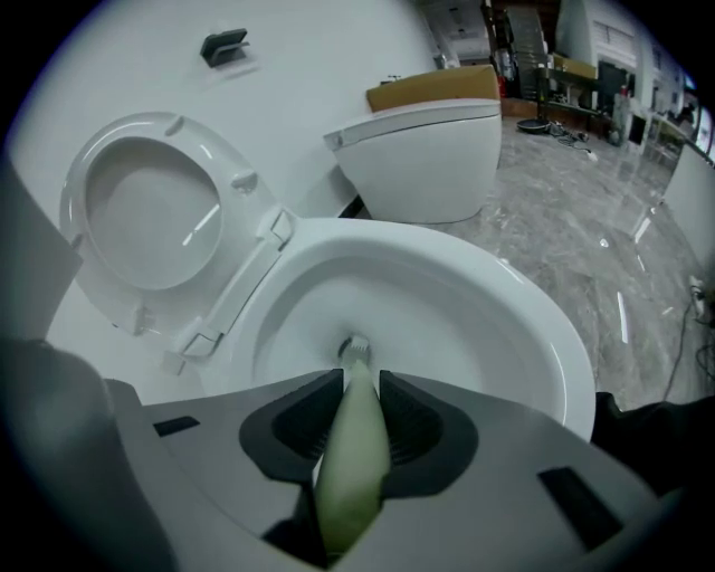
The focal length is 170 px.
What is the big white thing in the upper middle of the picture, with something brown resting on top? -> It looks like another toilet, with its lid closed.
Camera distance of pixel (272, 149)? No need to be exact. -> Roughly 53 centimetres from the viewpoint.
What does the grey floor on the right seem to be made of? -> It looks like polished marble or glossy stone-look tile.
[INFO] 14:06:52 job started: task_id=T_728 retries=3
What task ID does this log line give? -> T_728
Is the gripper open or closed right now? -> Closed around a pale green handle.
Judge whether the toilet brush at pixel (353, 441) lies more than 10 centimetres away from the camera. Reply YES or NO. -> NO.
